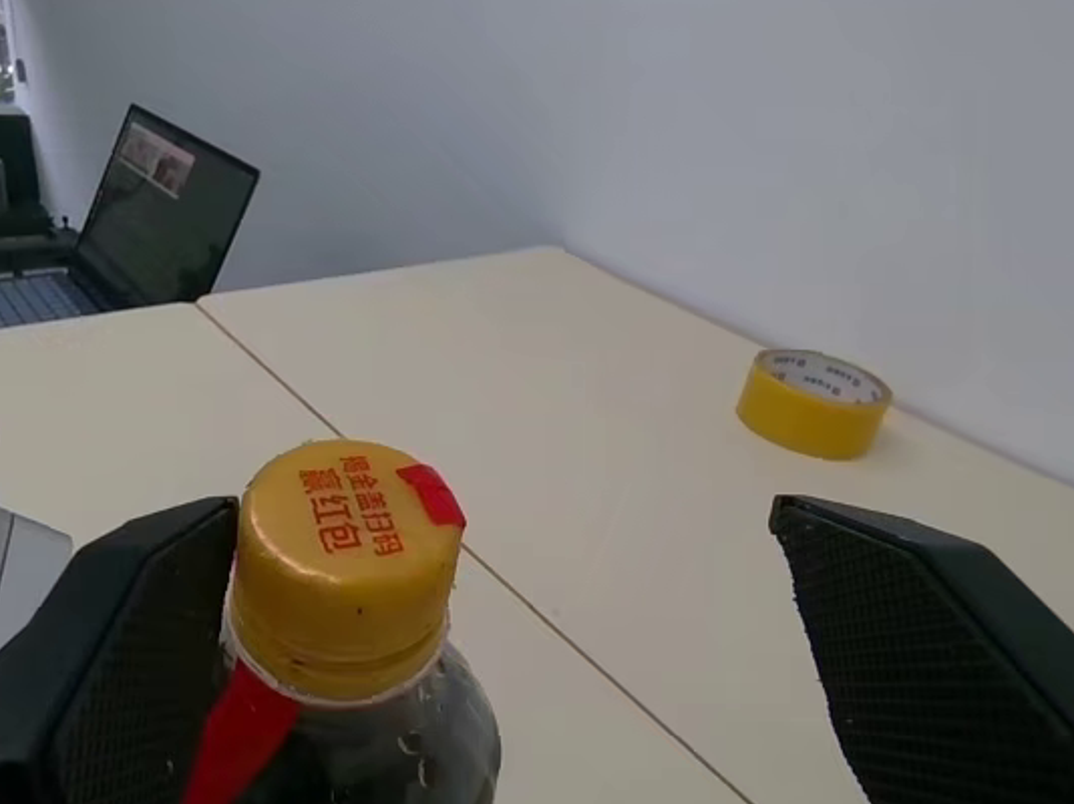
1. will need to grip the yellow cap at (348, 527), how wide is it
(in metres) A rough figure will do.
0.03 m
2. How far is the laptop at (117, 270) from me, looking through this camera (metres)? A rough figure will do.
0.87 m
